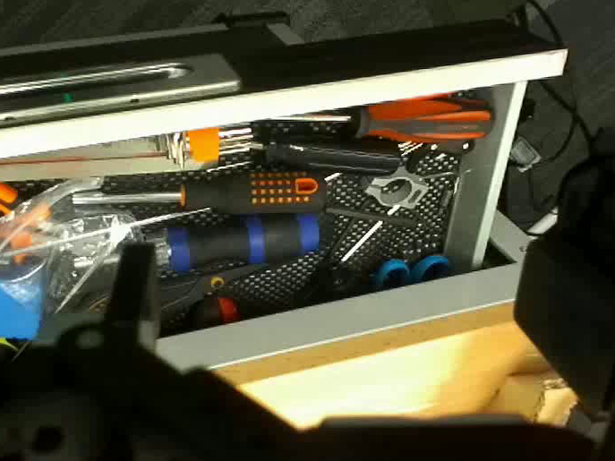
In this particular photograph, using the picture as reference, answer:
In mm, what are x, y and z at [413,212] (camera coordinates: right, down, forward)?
(95, -16, 615)

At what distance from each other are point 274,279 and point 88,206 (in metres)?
0.19

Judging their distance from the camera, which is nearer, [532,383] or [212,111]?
[212,111]

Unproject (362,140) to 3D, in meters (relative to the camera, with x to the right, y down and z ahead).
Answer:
(0.042, -0.071, 0.527)

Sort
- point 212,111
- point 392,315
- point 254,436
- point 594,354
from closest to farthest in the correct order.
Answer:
point 254,436, point 594,354, point 212,111, point 392,315

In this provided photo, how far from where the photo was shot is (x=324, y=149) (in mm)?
508

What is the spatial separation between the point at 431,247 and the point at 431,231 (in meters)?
0.02

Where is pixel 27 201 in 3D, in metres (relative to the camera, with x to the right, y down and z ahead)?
(-0.192, -0.020, 0.433)

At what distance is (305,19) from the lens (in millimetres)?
1278

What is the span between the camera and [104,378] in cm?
9.5

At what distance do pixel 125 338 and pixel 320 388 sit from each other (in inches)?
17.08

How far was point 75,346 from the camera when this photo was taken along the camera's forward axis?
103 mm

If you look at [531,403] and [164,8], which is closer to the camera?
[531,403]

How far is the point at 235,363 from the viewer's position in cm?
50.3

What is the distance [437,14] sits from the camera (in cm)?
137.0

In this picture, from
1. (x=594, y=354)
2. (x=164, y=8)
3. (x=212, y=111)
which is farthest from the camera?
(x=164, y=8)

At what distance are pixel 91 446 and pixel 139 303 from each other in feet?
0.09

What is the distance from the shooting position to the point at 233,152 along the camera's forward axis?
48.9 cm

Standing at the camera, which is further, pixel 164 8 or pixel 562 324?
pixel 164 8

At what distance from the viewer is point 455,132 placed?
0.55 meters

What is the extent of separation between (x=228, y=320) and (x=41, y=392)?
18.24 inches

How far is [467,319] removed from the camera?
0.57 m

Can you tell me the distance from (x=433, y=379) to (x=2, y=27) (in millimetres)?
930
